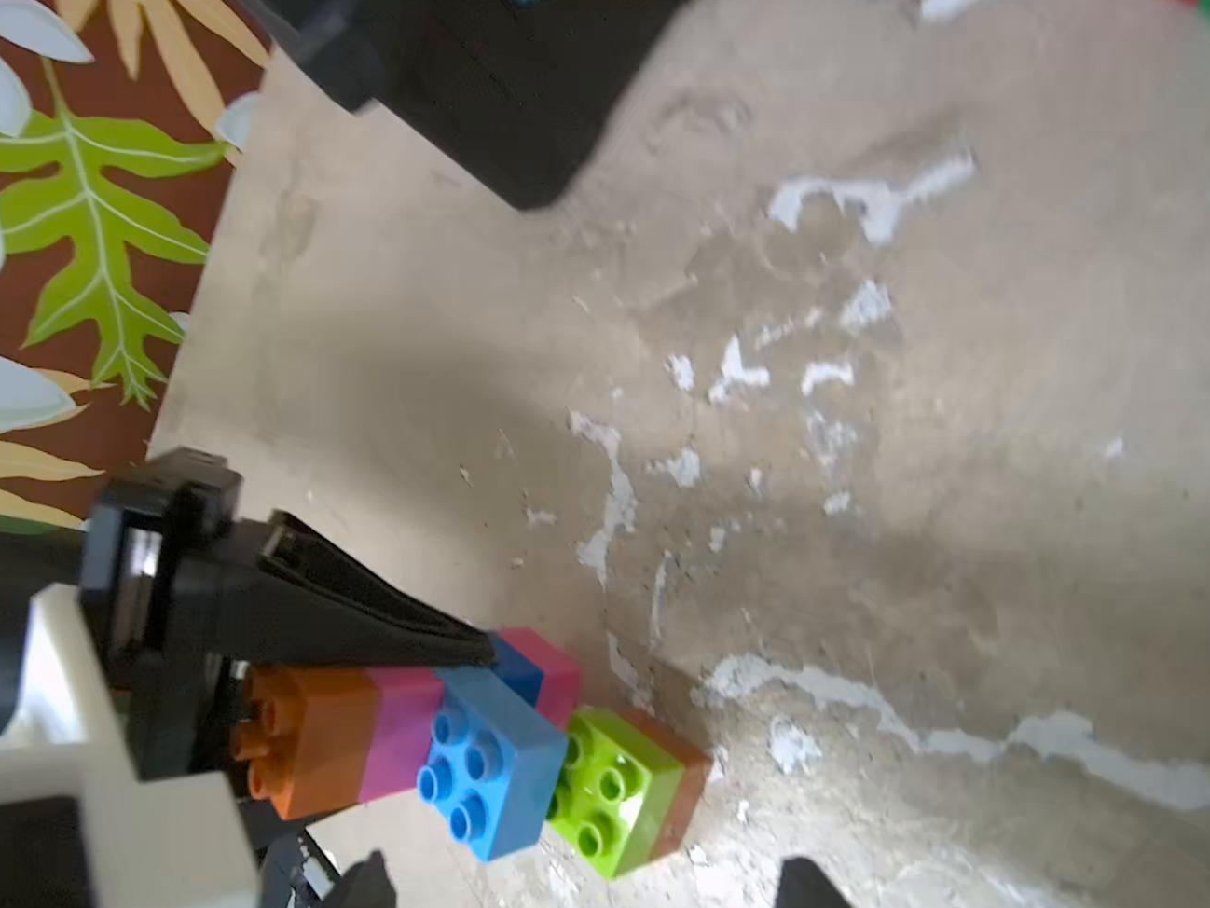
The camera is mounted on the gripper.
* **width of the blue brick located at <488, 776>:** 37 mm
